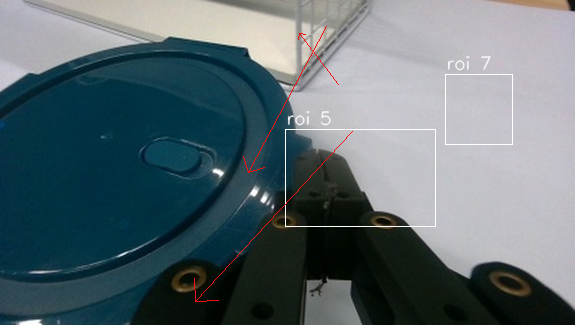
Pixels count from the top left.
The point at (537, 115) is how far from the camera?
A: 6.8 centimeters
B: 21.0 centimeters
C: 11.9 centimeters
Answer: B
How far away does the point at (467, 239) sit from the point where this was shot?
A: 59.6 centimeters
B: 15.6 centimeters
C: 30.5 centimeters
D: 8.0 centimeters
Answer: B
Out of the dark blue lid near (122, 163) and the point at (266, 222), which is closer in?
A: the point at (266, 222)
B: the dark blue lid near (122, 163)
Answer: A
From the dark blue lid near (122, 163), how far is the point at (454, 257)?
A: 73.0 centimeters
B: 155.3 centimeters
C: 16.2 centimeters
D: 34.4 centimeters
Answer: C
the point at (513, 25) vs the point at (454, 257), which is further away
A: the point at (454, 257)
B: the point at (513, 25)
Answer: B
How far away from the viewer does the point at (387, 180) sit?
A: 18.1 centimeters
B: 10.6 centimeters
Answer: A
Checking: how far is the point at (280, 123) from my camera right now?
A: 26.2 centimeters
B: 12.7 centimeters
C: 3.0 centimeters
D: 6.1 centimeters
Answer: B
